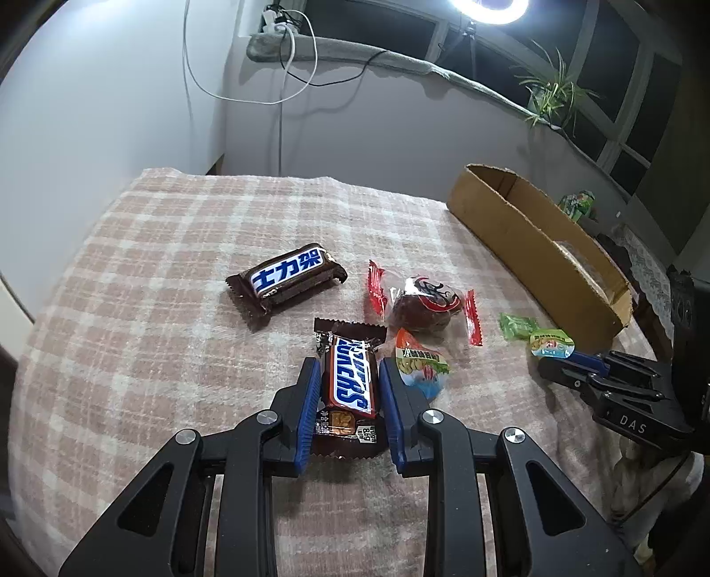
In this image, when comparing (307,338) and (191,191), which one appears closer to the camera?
(307,338)

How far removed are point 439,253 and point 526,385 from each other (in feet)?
0.475

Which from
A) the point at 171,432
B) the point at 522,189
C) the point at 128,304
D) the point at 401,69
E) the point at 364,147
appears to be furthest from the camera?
the point at 364,147

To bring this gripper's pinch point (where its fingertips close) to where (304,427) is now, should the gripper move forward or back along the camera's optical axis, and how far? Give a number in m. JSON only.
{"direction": "back", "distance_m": 0.056}

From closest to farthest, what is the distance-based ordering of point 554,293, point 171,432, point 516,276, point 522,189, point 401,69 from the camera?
point 171,432 → point 554,293 → point 516,276 → point 522,189 → point 401,69

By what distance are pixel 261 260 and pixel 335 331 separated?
9.5cm

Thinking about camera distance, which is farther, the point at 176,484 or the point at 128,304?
the point at 128,304

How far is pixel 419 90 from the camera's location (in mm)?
504

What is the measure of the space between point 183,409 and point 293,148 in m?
0.659

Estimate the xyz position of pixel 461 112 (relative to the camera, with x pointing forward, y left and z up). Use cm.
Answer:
(54.3, -28.7, 46.9)

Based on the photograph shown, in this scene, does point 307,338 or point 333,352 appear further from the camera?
point 307,338

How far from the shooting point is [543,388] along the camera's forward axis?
17.1 centimetres

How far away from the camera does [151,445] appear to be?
0.311 feet

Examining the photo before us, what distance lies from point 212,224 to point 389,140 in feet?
1.852

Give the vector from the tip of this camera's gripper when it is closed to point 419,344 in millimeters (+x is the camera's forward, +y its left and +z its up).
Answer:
(30, -42, 5)

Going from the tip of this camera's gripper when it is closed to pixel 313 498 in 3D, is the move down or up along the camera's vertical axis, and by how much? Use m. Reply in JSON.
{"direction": "down", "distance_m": 0.061}

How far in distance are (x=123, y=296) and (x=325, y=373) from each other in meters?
0.157

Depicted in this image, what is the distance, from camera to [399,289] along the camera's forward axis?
20.6 centimetres

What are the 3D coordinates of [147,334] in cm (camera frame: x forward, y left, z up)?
(13.3, 12.5, -2.4)

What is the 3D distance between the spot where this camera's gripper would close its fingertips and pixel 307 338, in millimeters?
42

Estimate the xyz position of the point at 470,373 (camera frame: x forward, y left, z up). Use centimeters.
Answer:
(17.0, -8.3, -5.3)

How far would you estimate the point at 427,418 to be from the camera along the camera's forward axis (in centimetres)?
7.5

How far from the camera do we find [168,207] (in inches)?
8.30

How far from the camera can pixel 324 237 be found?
0.225 m

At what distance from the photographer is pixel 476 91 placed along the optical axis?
0.492m

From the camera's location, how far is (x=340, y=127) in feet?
1.893

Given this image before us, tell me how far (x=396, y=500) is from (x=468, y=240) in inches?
10.36
